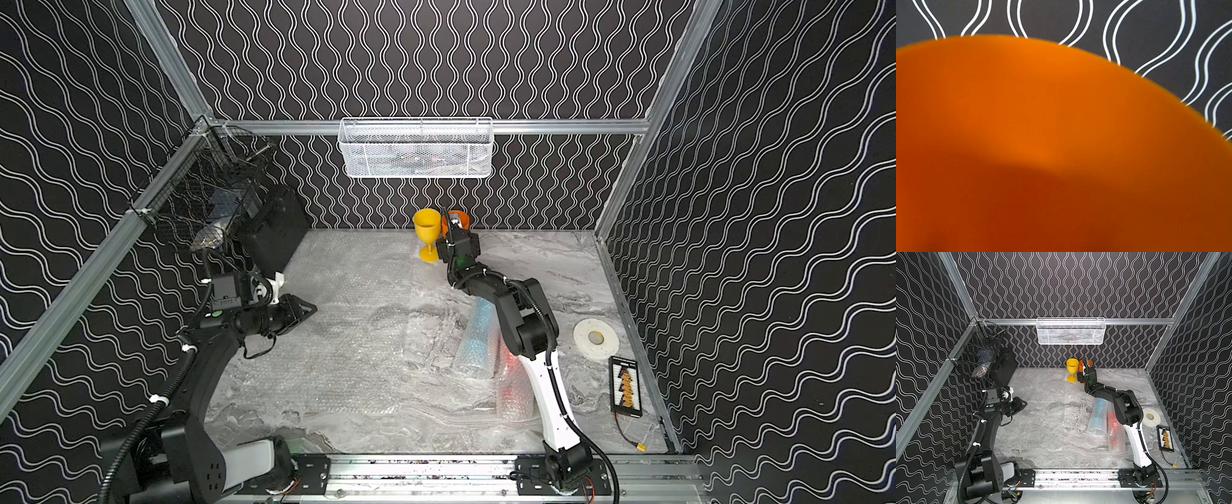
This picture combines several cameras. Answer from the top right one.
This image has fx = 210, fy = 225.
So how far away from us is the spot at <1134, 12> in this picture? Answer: 18.9 centimetres.
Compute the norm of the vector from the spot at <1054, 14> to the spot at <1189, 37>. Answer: 11.6 centimetres.
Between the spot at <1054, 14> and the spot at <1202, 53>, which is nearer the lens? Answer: The spot at <1054, 14>.
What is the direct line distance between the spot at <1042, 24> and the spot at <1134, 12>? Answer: 7.4 centimetres.
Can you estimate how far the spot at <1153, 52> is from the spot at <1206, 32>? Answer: 3.9 centimetres.
